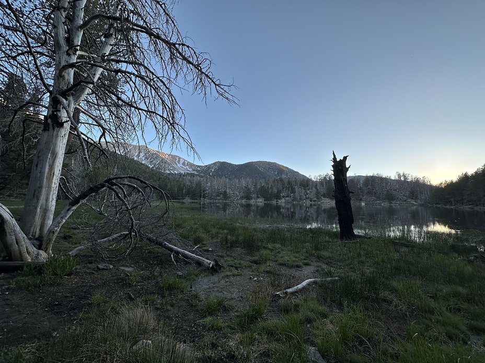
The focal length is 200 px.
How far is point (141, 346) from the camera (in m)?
1.97
